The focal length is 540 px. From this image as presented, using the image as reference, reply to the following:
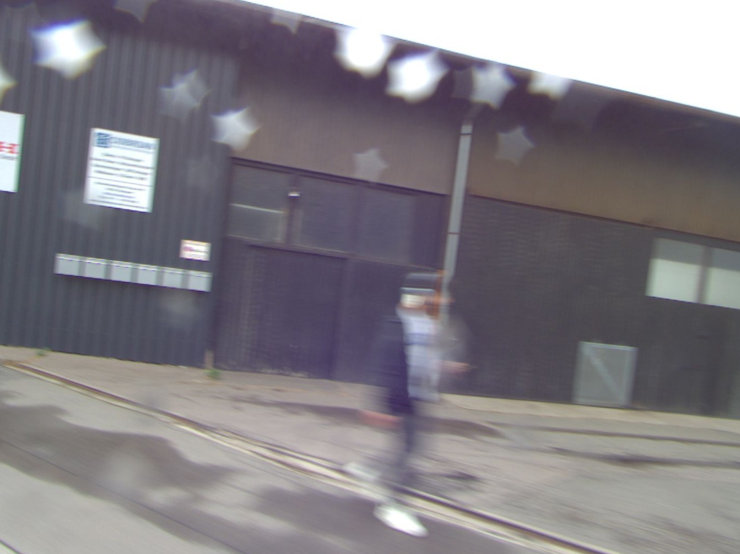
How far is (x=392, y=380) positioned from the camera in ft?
12.2

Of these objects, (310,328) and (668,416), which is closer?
(310,328)

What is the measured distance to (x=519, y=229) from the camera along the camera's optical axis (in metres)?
11.0

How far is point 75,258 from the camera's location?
867 centimetres

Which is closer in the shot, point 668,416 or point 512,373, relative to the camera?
point 512,373

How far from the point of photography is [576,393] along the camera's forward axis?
445 inches

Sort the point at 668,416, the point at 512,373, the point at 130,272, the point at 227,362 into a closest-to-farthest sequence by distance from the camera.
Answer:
1. the point at 130,272
2. the point at 227,362
3. the point at 512,373
4. the point at 668,416

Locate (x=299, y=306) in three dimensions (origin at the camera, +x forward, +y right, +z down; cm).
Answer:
(1008, -132, 53)

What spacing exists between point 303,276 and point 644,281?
284 inches

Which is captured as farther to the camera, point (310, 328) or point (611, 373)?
point (611, 373)

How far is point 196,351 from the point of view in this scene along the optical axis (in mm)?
9323

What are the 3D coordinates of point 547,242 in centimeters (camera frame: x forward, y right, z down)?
(1113, 354, -65)

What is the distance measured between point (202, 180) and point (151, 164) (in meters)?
0.86

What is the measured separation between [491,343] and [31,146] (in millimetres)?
8808

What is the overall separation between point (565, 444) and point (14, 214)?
932 cm

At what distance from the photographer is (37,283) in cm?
863

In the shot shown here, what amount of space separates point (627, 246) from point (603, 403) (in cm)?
321

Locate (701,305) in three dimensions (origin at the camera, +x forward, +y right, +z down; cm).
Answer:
(1225, 721, 61)

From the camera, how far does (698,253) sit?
40.1ft

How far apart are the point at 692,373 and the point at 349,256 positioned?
8076 millimetres

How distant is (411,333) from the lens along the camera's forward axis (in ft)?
12.4

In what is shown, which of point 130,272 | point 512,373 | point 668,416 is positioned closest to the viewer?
point 130,272

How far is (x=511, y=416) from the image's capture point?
946cm
